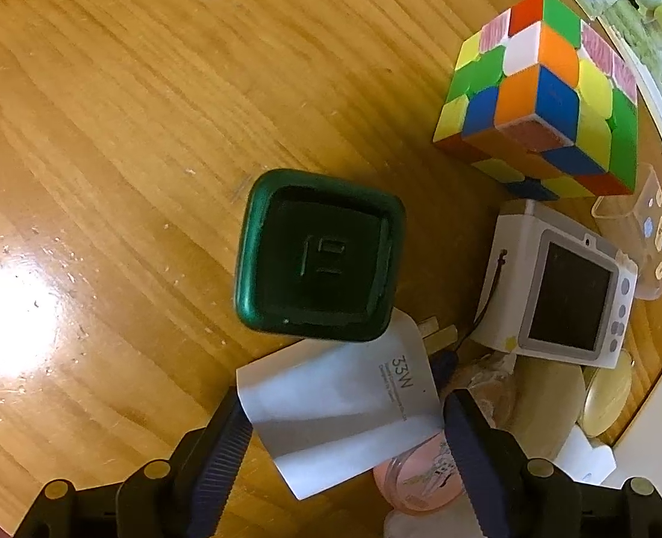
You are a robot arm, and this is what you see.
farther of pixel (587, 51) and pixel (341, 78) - pixel (341, 78)
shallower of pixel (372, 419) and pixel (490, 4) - pixel (372, 419)
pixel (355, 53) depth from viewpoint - 12 cm
